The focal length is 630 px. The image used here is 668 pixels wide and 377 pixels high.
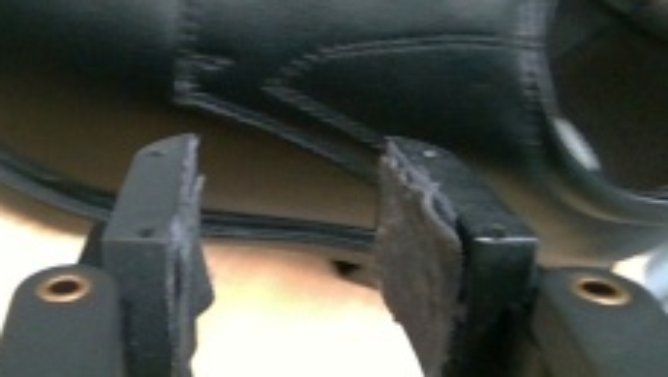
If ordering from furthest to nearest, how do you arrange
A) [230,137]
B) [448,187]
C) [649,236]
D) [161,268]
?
[649,236] → [230,137] → [448,187] → [161,268]

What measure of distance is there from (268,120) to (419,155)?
4.9cm

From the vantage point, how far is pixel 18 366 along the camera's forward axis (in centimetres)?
5.7

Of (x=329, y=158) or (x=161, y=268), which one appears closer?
(x=161, y=268)

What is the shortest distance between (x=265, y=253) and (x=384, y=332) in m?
0.05

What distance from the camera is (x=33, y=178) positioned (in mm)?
156

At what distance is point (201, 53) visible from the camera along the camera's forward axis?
13.6 centimetres

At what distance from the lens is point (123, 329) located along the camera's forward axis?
0.07m

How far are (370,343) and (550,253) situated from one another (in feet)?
0.19

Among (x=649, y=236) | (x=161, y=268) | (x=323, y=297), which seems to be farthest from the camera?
(x=323, y=297)

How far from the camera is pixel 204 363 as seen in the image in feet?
0.56

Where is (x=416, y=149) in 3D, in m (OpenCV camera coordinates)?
(0.013, -0.007, 0.109)

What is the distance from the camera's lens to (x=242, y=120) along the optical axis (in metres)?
0.14

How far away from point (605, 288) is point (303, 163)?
0.09 metres

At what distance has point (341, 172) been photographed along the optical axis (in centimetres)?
15.7

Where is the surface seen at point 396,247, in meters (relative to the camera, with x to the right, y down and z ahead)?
(0.010, 0.010, 0.105)

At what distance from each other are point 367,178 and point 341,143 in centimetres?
1.4

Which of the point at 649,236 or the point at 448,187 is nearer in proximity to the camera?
the point at 448,187

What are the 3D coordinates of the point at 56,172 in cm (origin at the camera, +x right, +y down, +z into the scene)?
(-7.2, -0.4, 15.5)

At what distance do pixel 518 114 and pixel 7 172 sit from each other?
0.411 feet

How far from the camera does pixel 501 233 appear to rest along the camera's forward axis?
8.2 centimetres

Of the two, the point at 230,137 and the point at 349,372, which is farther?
the point at 349,372

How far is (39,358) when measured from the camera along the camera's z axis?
2.29 inches
